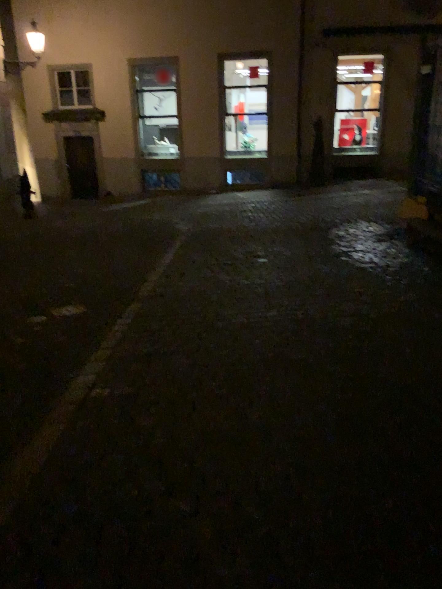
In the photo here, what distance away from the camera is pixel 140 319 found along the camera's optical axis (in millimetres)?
4508

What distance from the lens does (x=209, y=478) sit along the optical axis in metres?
2.22

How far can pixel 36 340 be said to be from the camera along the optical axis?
4062mm

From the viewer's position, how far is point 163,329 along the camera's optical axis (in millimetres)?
4238

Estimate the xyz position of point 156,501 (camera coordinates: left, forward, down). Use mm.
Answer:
(268, 2070, 903)

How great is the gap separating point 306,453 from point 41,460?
1.31 metres

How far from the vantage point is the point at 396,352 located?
134 inches

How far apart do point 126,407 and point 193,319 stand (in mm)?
1561

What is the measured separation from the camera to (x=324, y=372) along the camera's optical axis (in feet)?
10.4

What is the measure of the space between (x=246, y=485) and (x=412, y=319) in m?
2.40

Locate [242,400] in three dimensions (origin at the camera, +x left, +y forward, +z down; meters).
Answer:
(-0.13, 2.91, 0.67)

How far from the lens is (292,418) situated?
2.66m

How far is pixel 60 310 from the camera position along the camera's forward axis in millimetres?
4777

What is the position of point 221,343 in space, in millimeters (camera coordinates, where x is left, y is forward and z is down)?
(-8, 3830, 428)

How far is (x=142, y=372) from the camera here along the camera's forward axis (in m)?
3.41
